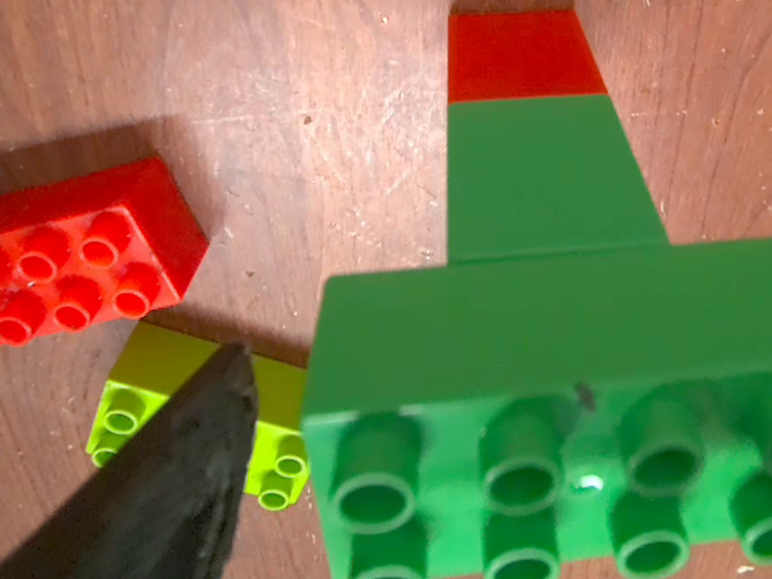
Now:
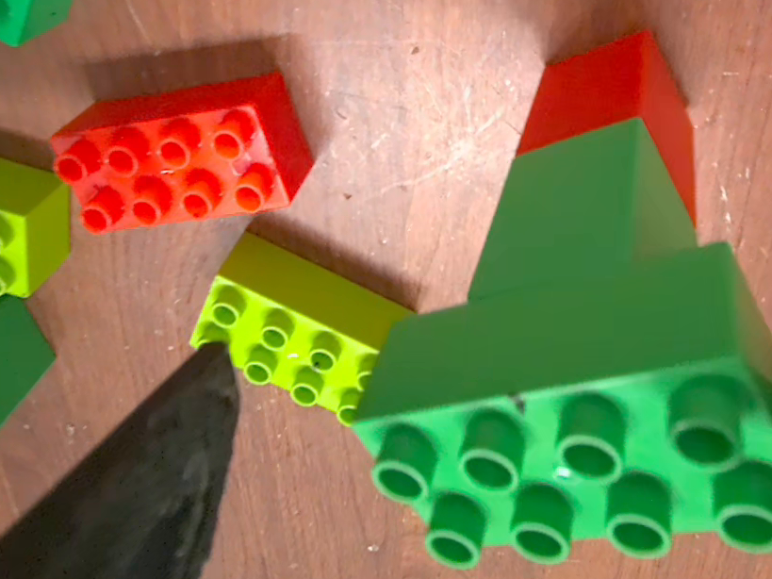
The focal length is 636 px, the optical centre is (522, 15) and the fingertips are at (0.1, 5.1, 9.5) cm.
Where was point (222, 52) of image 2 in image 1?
[89, 141]
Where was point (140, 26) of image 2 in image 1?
out of view
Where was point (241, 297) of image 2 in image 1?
[138, 398]
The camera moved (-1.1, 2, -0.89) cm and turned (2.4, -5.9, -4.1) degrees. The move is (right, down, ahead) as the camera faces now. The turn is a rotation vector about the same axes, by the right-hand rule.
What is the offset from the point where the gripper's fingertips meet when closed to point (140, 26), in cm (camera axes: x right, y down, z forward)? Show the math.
Match in image 1: out of view, so can't triangulate
Depth ≈ 18.1 cm
Right of the camera = (x - centre x) × depth / focal length = (140 - 522) × 18.1 / 636 = -10.9 cm
Down from the camera = (y - centre y) × depth / focal length = (26 - 15) × 18.1 / 636 = 0.3 cm
Offset = (right, down, depth) - fingertips = (-10.9, 0.3, 18.1) - (0.1, 5.1, 9.5) = (-11.0, -4.8, 8.6) cm
Between the fingers? no
